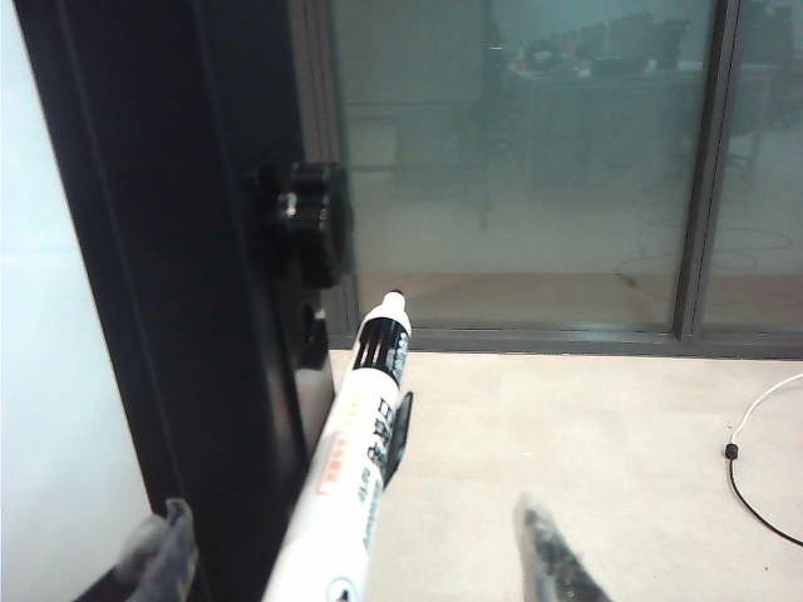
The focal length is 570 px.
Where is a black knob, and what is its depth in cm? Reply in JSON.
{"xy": [314, 210], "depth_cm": 8.8}
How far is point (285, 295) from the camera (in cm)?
9.6
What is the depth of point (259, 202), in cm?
8.5
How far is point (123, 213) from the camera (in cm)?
8.1
